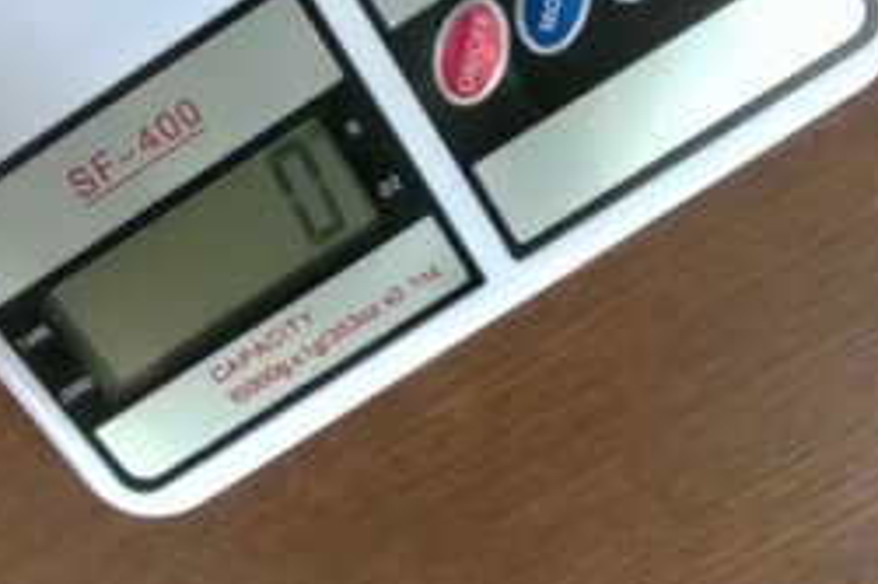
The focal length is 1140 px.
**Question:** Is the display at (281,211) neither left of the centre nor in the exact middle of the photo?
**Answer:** no

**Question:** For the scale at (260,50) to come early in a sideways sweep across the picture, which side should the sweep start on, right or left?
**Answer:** left

